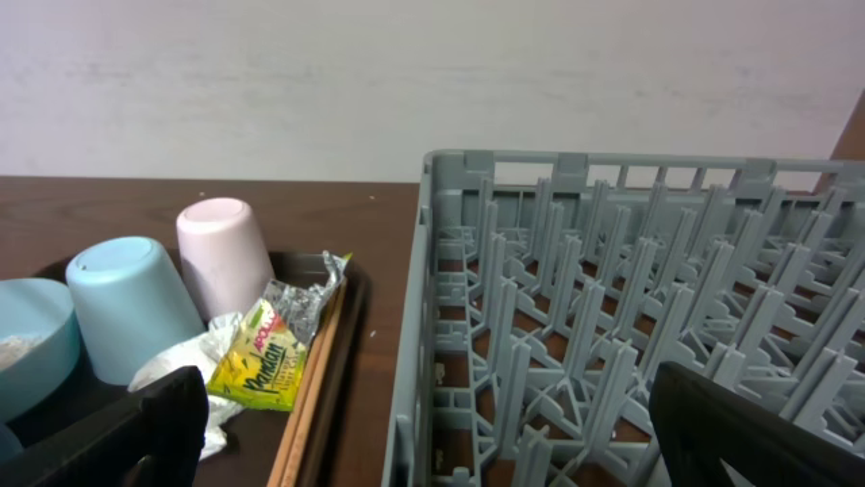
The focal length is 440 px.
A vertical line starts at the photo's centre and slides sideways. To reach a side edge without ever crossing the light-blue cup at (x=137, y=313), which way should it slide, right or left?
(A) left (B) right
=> B
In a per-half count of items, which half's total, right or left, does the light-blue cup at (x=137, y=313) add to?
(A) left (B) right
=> A
